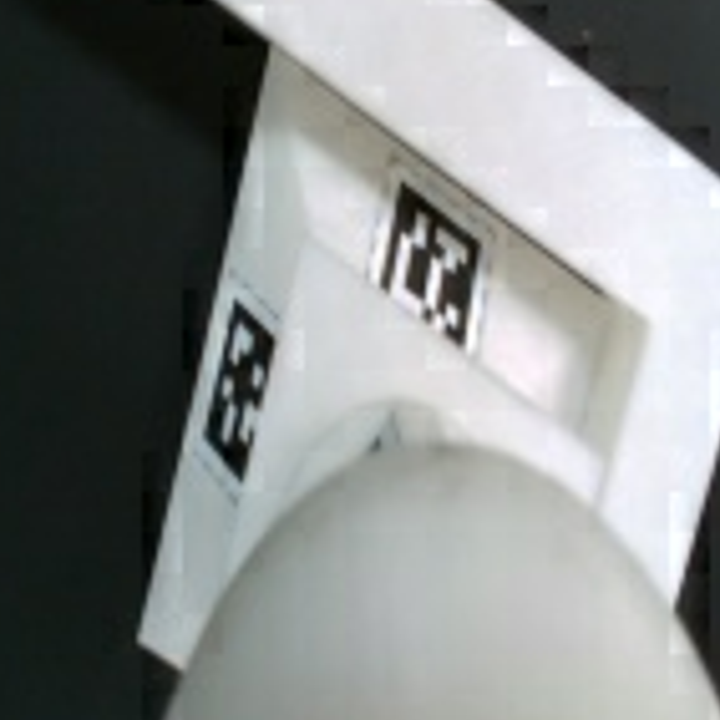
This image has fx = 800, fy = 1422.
Could you estimate how far the spot at pixel (x=702, y=215) is from the camera? Report lengths in cm.
16.5
which of the spot at pixel (x=692, y=281) and the spot at pixel (x=605, y=646) does the camera see from farther away
spot at pixel (x=692, y=281)
Distance of the spot at pixel (x=144, y=570) from the lens? Report lengths in cm.
19.9
The spot at pixel (x=555, y=109) is how far from the spot at pixel (x=144, y=570)? Report lengths in cm.
11.6
How far off is the spot at pixel (x=590, y=195) from whoever took this picture? Report lengths in cm.
16.4
Say how far the spot at pixel (x=590, y=195) is from the spot at pixel (x=692, y=281). Report lengths in cm.
2.4
